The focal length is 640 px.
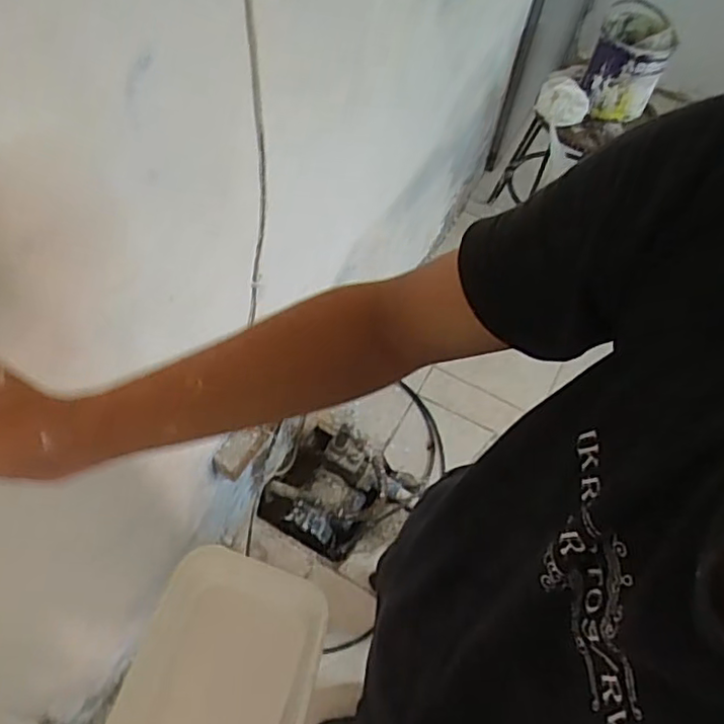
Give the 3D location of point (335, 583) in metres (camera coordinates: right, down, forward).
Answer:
(-0.052, 0.442, 1.279)

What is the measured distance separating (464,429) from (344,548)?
1.289 feet

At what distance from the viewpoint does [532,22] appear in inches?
61.81

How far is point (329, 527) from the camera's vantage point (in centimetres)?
135.7

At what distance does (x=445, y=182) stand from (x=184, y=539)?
0.991 m

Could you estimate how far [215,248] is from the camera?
760 millimetres

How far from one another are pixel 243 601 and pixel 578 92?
1.407 m

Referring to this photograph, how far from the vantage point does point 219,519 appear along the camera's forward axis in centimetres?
124.6

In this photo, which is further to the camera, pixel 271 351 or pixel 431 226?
pixel 431 226

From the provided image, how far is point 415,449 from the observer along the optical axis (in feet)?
4.653

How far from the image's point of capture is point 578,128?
1.496 m

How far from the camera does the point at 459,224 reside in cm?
185.3

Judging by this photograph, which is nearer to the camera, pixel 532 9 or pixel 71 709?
pixel 71 709

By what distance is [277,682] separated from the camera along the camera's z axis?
0.480 metres

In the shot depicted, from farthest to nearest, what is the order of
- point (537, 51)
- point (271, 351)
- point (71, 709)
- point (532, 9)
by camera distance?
point (537, 51) > point (532, 9) > point (71, 709) > point (271, 351)

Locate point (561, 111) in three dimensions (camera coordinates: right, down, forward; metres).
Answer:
(0.466, -0.584, 1.493)

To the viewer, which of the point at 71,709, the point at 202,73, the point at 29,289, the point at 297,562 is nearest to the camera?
the point at 29,289

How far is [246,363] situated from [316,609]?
194mm

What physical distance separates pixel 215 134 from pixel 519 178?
1196mm

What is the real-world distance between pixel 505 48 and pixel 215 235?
3.617 ft

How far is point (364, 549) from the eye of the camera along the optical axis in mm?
1324

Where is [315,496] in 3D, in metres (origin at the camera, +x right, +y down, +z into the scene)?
(-0.100, 0.291, 1.383)

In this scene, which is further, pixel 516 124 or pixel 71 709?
pixel 516 124
